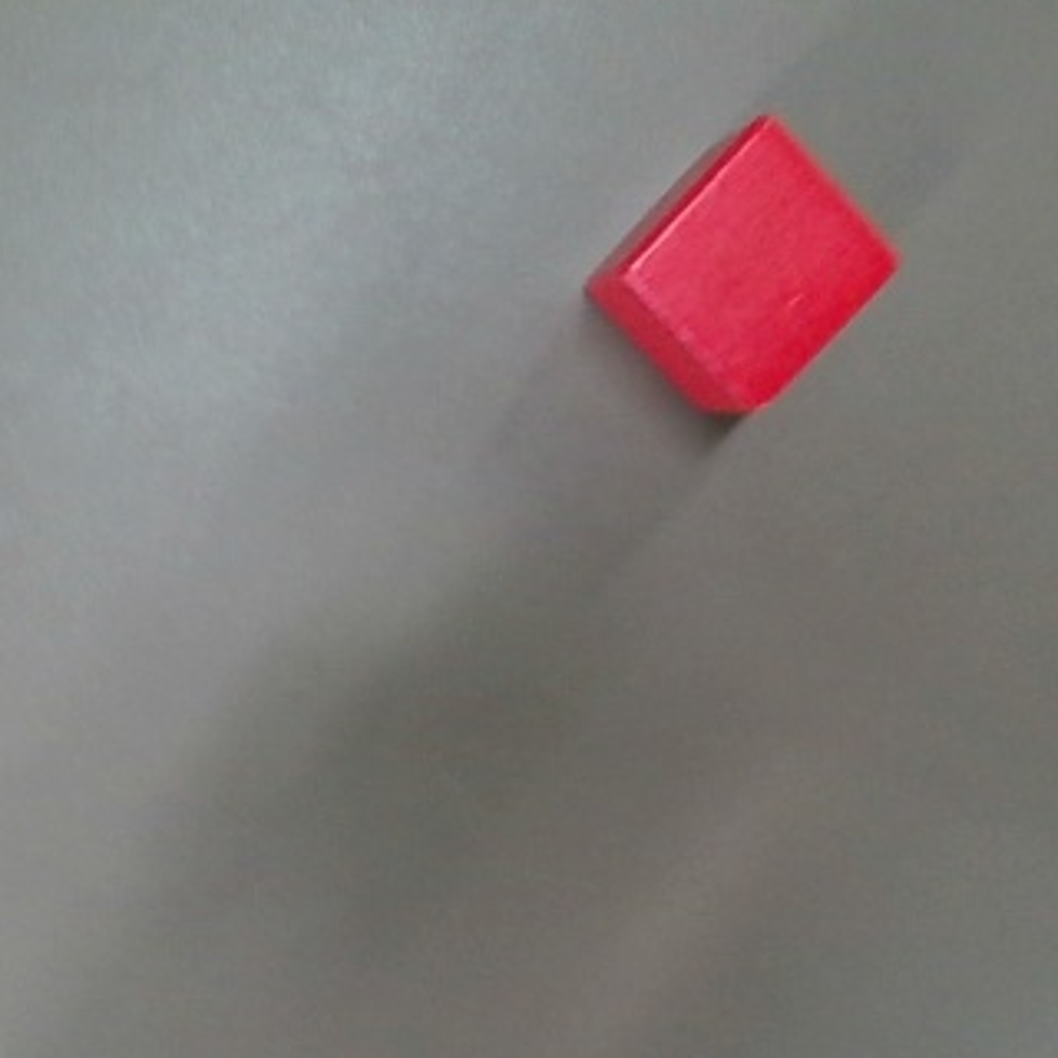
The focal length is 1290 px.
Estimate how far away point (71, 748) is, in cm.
36.2
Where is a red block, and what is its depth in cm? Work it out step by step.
Position in the image: (738, 266)
Edges: (667, 195), (821, 350)
Size in pixels = √((821 - 667)² + (350 - 195)²) = 218 px
Real size ≈ 5.2 cm
Distance from the camera = focal length · real size / size in pixels = 1290 · 5.2 / 218 = 30.8 cm
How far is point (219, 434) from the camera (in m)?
0.346
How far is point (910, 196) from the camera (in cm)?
34.4
